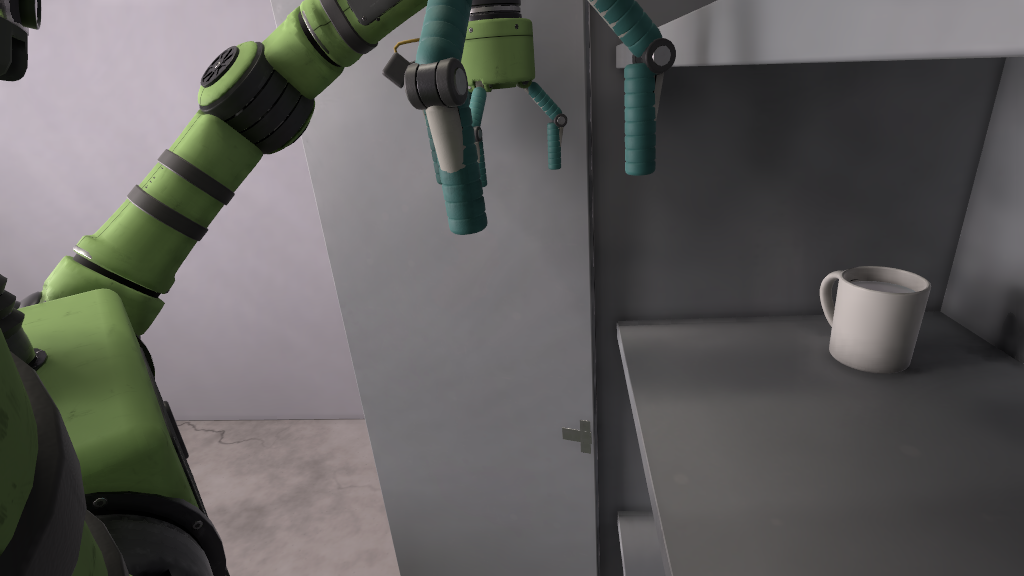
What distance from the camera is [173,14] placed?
1817 millimetres

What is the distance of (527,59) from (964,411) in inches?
20.80

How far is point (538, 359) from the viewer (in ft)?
2.484

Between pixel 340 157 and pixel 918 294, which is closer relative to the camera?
pixel 918 294

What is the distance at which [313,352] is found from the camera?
2.311 metres

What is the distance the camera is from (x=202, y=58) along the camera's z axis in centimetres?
186.5

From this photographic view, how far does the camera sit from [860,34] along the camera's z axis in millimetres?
106

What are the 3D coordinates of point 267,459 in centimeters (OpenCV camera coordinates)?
(-104.3, 73.2, 221.2)

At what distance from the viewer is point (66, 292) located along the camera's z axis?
446 mm

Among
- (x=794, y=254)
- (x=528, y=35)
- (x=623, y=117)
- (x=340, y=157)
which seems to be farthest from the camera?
(x=340, y=157)

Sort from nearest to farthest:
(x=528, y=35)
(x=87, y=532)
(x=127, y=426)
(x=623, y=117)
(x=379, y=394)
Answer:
(x=87, y=532), (x=127, y=426), (x=528, y=35), (x=623, y=117), (x=379, y=394)

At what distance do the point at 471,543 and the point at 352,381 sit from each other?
1.528 metres

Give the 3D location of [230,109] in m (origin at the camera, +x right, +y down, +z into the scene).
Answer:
(-0.268, -0.170, 0.494)

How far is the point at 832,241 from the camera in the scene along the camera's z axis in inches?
25.64

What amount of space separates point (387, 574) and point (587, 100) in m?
1.612

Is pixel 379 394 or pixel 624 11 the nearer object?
pixel 624 11

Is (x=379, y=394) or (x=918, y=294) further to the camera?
(x=379, y=394)

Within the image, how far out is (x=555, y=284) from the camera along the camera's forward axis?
0.700 metres

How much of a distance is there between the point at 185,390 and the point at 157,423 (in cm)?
264.6

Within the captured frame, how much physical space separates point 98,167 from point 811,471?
8.464 feet

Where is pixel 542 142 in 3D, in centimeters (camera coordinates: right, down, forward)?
(3.7, -17.7, 63.2)

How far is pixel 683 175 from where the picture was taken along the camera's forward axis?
2.088 feet

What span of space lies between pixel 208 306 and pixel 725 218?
2278 millimetres
